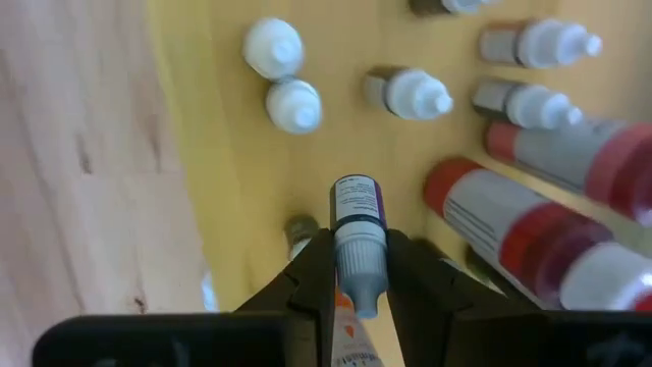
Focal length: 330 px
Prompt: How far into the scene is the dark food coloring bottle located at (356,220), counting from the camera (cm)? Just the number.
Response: 10.0

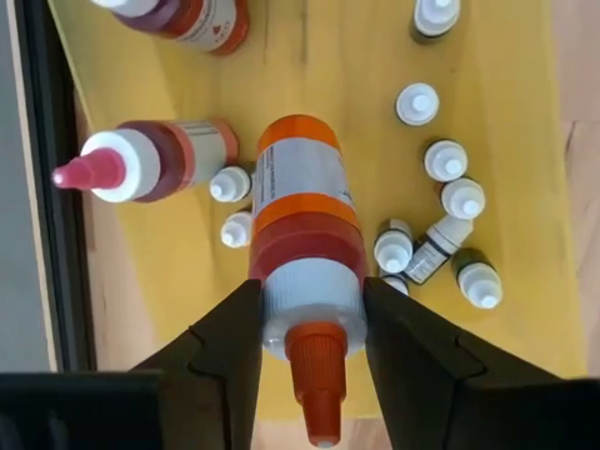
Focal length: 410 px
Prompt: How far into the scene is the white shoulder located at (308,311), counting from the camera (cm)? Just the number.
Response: 9.0

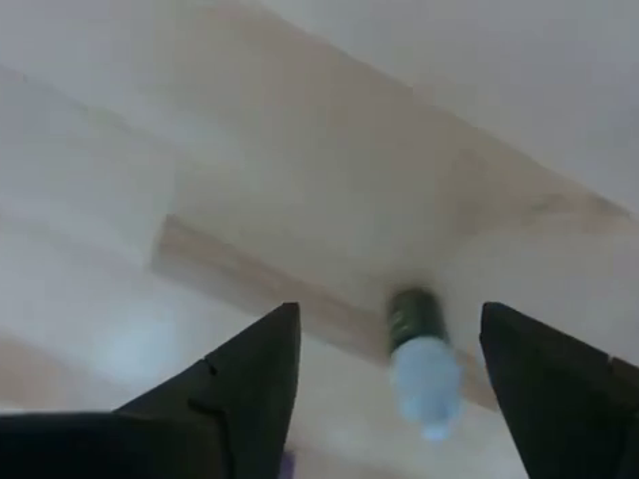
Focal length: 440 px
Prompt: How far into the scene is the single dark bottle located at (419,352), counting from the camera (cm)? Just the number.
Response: 11.6

